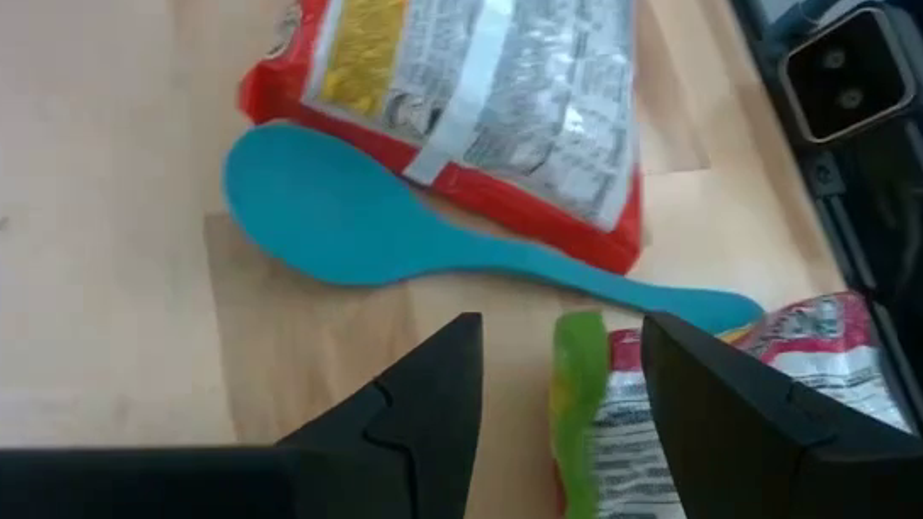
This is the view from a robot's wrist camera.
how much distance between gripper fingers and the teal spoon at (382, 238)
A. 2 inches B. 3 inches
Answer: A
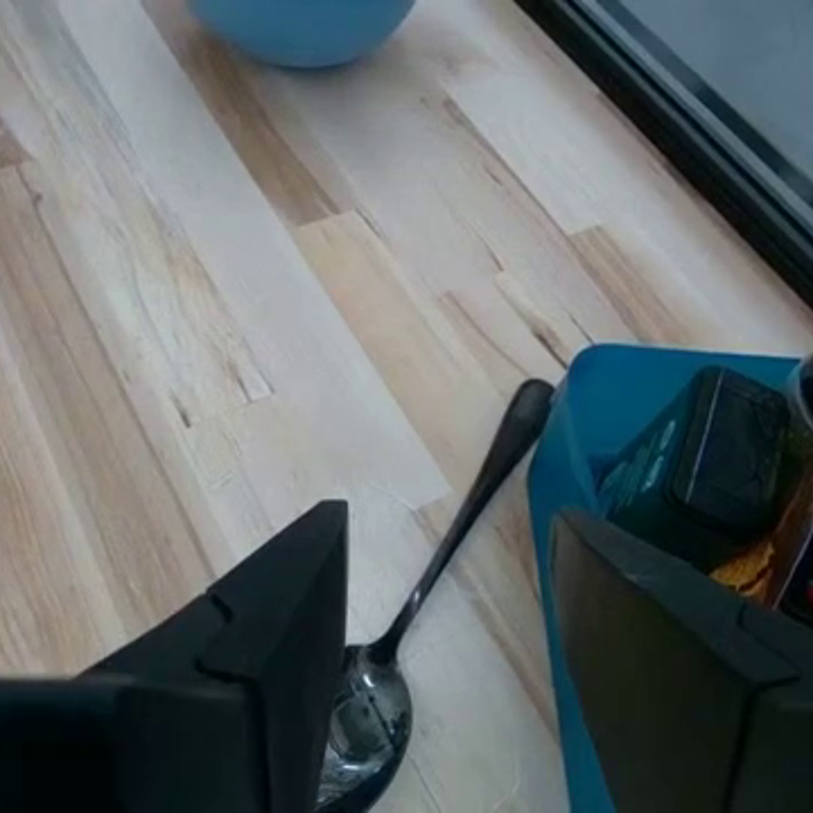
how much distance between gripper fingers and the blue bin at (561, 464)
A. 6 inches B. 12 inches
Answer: A
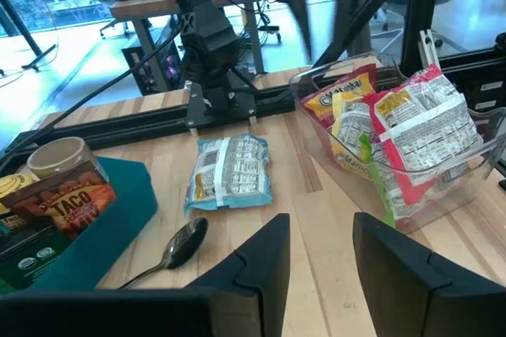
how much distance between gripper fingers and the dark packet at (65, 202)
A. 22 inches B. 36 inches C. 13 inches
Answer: C
